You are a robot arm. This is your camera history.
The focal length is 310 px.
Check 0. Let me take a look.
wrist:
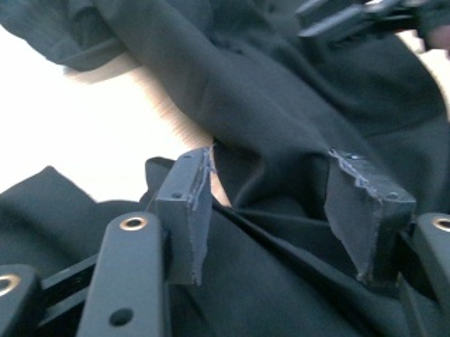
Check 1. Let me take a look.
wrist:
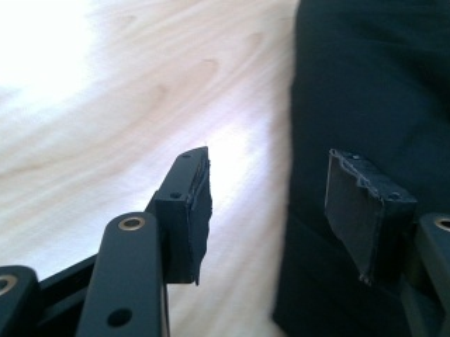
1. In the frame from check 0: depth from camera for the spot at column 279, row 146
The spot at column 279, row 146 appears at a camera distance of 20.2cm.
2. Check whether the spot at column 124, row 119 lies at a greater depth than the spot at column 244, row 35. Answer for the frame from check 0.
no
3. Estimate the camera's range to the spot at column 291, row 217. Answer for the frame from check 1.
The spot at column 291, row 217 appears at a camera distance of 16.2cm.
